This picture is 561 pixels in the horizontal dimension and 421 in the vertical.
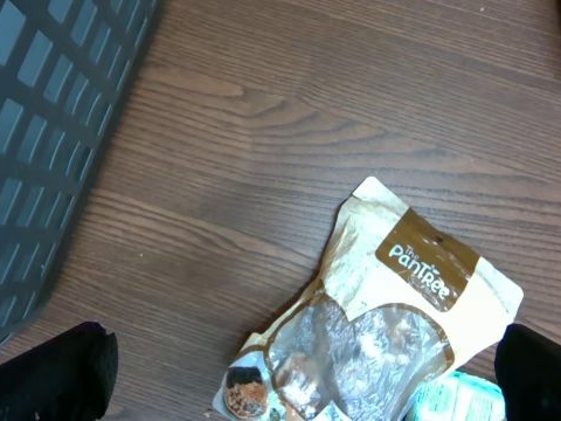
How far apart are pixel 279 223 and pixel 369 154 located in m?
0.099

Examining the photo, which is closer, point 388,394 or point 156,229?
point 388,394

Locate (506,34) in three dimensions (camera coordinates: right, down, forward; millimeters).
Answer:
(211, -164, 344)

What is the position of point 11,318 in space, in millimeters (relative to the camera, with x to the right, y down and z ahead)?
(-179, 72, 257)

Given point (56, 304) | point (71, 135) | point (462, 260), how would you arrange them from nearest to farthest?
1. point (71, 135)
2. point (462, 260)
3. point (56, 304)

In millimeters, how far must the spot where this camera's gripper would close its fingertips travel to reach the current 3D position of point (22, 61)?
184

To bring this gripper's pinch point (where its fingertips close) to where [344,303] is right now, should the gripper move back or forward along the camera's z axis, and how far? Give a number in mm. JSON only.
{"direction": "forward", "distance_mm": 186}

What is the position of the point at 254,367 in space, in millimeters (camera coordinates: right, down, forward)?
(-20, 121, 292)

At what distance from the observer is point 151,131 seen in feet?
1.097

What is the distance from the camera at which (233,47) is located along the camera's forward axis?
34.3cm

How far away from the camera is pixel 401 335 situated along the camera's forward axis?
281mm

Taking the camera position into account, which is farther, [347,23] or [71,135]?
[347,23]

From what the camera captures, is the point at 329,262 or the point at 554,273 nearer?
the point at 329,262

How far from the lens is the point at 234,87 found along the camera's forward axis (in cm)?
33.9

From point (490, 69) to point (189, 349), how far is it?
1.190ft

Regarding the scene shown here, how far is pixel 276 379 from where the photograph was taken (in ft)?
0.954

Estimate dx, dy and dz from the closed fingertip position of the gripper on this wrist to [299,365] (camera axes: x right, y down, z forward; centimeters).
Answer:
(1.2, 8.3, 19.0)

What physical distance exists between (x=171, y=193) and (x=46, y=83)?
0.139 m

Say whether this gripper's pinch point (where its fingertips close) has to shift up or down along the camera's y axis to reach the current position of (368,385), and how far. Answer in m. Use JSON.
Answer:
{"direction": "down", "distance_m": 0.093}

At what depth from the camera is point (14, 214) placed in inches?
8.54

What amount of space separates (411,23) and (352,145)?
0.130 meters

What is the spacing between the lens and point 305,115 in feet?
1.101

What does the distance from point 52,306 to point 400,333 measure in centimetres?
28.2

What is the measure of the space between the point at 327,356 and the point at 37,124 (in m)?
0.238

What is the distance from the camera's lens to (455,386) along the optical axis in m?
0.285

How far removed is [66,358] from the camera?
7.9 centimetres

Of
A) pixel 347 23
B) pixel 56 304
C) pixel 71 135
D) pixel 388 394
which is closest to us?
pixel 71 135
